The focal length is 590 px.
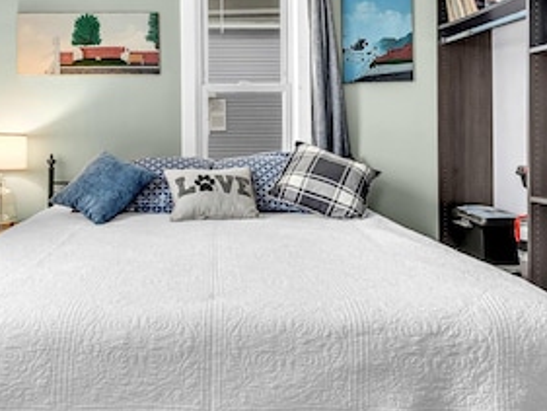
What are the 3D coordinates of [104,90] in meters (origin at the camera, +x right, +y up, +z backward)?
(-1.05, 0.71, -3.56)

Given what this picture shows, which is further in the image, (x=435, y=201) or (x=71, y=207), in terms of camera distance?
(x=435, y=201)

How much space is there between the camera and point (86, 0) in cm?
349

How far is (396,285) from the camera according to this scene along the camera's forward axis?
1.67m

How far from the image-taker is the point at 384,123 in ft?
12.2

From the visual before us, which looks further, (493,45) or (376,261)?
(493,45)

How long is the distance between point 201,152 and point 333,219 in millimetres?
1113

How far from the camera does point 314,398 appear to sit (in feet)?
4.67

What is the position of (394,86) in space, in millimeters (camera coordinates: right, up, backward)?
(746, 749, -3707)

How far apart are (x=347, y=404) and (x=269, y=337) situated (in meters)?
0.23

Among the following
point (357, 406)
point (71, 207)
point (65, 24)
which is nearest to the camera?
point (357, 406)

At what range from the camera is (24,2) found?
11.4 feet

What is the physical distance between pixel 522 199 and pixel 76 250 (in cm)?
248

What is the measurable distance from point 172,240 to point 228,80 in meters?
1.70

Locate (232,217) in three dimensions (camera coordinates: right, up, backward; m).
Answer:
(-0.20, -0.05, -2.90)

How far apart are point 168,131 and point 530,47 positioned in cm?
206

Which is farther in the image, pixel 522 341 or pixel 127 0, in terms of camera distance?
pixel 127 0

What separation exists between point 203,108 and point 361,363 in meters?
2.54

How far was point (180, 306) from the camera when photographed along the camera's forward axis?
148cm

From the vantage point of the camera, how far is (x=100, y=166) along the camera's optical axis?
3.04m

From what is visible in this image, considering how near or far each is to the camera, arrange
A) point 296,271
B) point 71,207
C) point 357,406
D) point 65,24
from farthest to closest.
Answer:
point 65,24
point 71,207
point 296,271
point 357,406

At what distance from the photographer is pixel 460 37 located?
350 cm

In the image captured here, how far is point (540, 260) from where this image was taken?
2.84 metres
